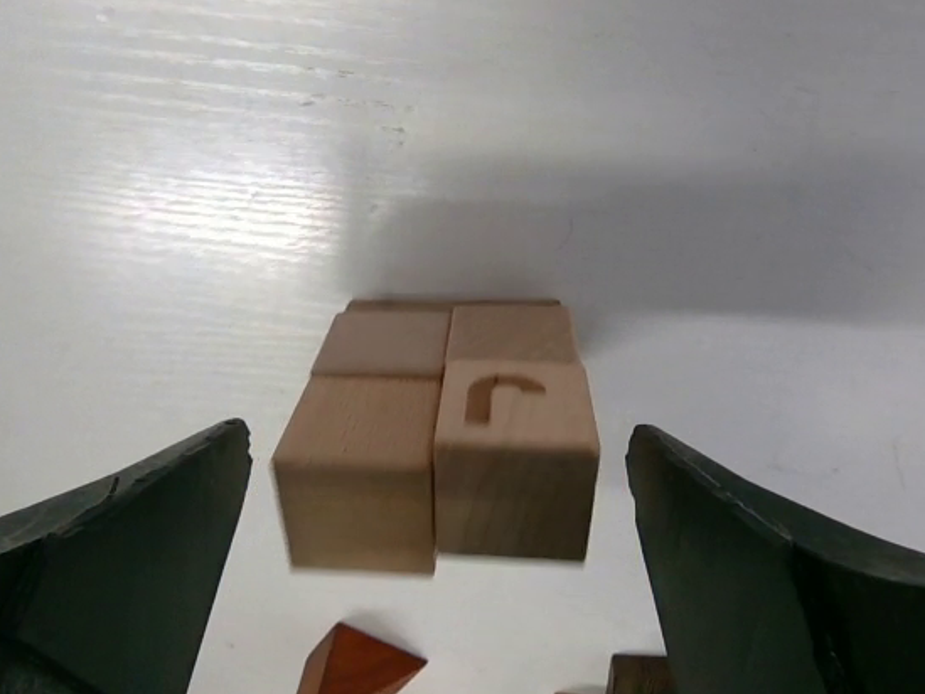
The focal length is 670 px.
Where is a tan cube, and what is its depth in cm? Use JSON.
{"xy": [351, 465], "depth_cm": 12.2}
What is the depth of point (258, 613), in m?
0.259
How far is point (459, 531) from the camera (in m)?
0.128
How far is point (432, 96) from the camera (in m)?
0.158
